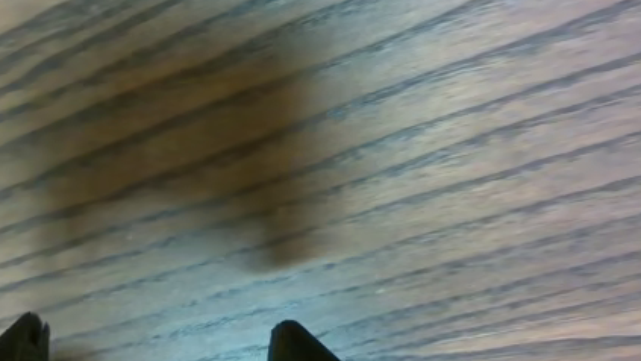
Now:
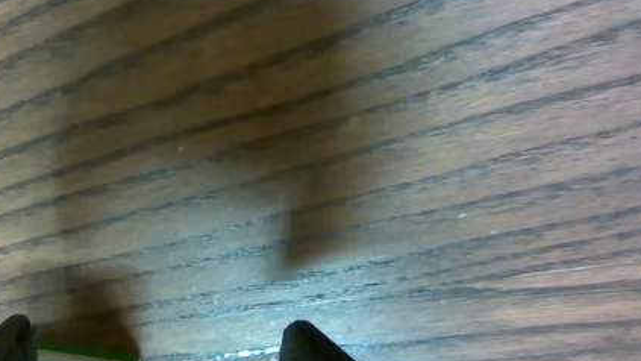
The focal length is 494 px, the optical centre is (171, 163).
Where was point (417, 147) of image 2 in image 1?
[335, 233]
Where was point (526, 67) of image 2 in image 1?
[419, 165]
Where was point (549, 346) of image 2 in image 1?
out of view
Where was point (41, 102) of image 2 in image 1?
[3, 197]
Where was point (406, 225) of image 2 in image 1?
[332, 301]
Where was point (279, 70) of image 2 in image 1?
[213, 168]
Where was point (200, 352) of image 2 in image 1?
out of view
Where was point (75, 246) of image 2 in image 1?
hidden
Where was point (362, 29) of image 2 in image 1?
[282, 134]
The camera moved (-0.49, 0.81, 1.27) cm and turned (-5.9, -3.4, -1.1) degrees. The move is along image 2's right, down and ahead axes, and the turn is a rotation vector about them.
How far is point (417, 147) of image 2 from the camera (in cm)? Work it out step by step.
In image 1: (335, 233)
Lens distortion: small
Corrected for the turn = (335, 233) rotated by (5.9, 3.4, 1.1) degrees = (366, 186)
Parallax in x = 366 - 417 = -51 px
Pixels from centre = 366 - 171 = 195 px
Depth = (focal length * move right - pixels from centre * move ahead) / parallax = (494 * (-0.49) - 195 * 1.27) / (-51) = (-242.06 - 247.65) / (-51) = -489.71 / (-51) = 9.6 cm
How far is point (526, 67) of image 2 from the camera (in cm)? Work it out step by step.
In image 1: (419, 165)
Lens distortion: small
Corrected for the turn = (419, 165) rotated by (5.9, 3.4, 1.1) degrees = (459, 118)
Parallax in x = 459 - 526 = -67 px
Pixels from centre = 459 - 171 = 288 px
Depth = (focal length * move right - pixels from centre * move ahead) / parallax = (494 * (-0.49) - 288 * 1.27) / (-67) = (-242.06 - 365.76) / (-67) = -607.82 / (-67) = 9.1 cm
